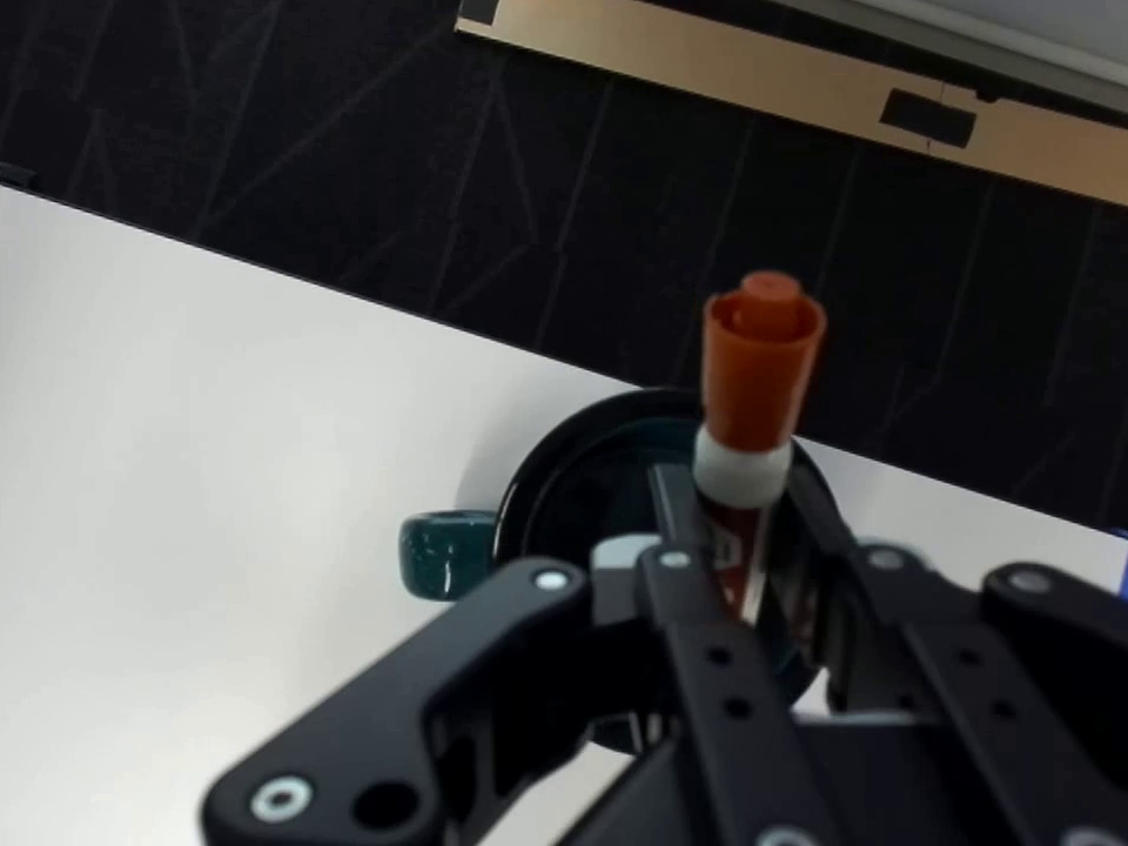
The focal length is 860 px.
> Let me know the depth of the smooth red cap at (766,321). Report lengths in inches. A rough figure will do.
It's about 6 in away.
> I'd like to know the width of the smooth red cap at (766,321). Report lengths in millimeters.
Maybe 18 mm.
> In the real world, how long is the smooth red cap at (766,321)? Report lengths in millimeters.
It's about 31 mm long.
